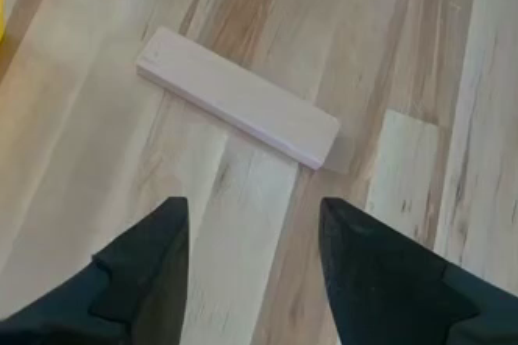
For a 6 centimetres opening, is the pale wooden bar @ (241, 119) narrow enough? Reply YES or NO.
YES
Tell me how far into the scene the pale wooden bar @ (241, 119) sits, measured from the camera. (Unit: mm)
290 millimetres
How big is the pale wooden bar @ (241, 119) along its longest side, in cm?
12 centimetres
